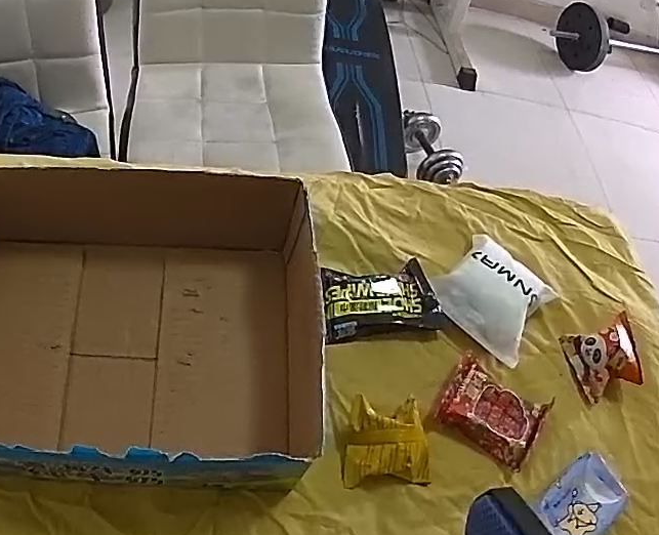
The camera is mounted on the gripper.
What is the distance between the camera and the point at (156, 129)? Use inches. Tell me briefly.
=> From the lens, the point at (156, 129) is about 43.2in away.
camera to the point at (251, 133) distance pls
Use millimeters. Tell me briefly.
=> Measured from the camera, the point at (251, 133) is 1136mm away.
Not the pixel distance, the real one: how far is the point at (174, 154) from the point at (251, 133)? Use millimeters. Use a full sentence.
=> The estimated distance from the point at (251, 133) to the point at (174, 154) is 152mm.
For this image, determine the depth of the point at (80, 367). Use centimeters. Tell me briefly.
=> The depth of the point at (80, 367) is 50.4cm.
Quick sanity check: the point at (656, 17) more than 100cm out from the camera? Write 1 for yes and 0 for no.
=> 1
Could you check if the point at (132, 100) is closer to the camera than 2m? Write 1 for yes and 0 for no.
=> 1
